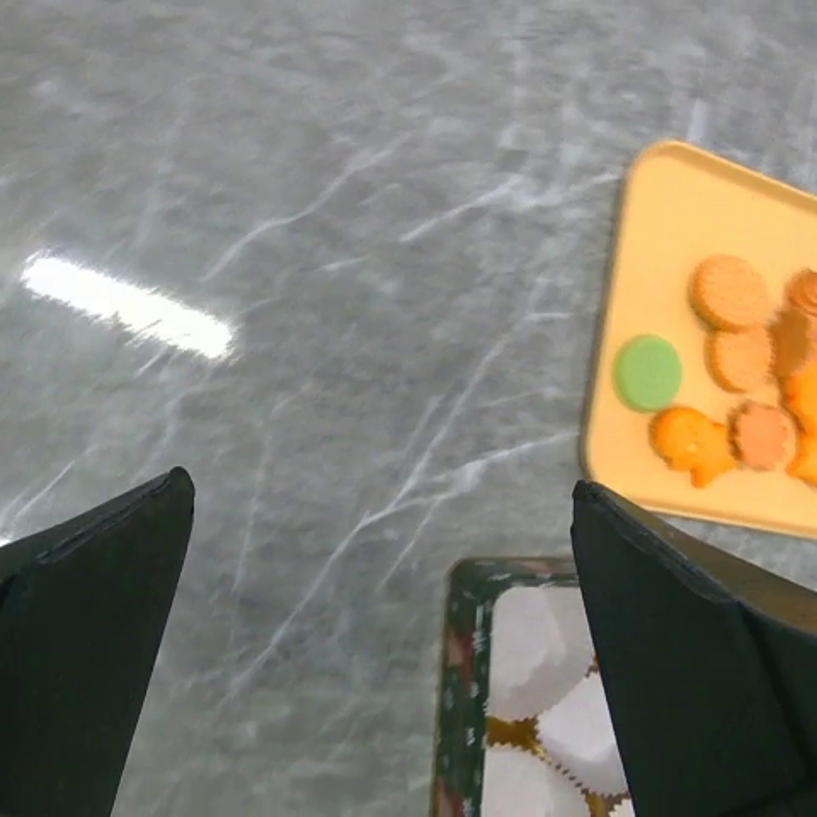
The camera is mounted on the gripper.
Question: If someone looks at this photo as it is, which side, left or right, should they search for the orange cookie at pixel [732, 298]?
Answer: right

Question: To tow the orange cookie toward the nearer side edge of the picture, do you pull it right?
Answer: yes

